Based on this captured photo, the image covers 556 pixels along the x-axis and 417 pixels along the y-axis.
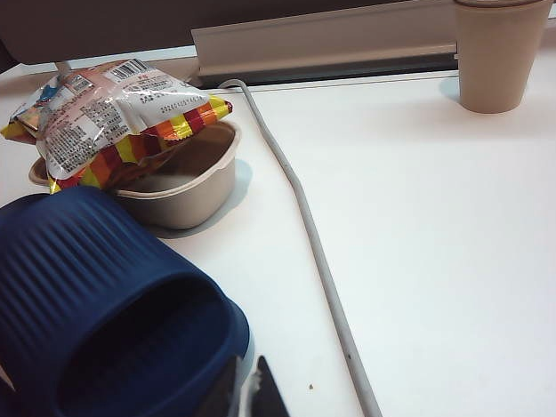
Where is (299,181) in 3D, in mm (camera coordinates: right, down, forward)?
(18, -23, 343)

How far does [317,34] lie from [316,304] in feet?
1.412

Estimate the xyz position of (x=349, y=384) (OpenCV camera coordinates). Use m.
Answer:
(0.036, 0.088, 0.203)

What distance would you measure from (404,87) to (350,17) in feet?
0.498

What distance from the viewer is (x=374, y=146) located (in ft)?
1.195

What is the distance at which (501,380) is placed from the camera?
0.617 ft

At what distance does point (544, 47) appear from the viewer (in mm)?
450

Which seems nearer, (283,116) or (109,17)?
(283,116)

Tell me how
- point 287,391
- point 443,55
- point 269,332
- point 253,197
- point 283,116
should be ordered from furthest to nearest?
point 443,55 → point 283,116 → point 253,197 → point 269,332 → point 287,391

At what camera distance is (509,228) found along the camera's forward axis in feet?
0.849

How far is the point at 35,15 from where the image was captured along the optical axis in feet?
2.309

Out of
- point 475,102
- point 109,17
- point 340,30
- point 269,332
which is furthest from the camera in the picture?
point 109,17

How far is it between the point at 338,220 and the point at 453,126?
15.5cm

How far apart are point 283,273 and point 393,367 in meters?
0.093

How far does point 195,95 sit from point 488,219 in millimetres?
224

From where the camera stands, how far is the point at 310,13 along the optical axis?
1.882ft

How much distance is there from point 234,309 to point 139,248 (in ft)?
0.210

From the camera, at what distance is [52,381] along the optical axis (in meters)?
0.191

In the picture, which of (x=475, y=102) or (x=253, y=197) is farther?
(x=475, y=102)

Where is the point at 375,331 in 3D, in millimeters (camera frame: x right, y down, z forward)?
(54, 67, 221)

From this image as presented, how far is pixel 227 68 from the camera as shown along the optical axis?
0.613 m

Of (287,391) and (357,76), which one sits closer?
(287,391)

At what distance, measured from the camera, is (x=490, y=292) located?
0.225m
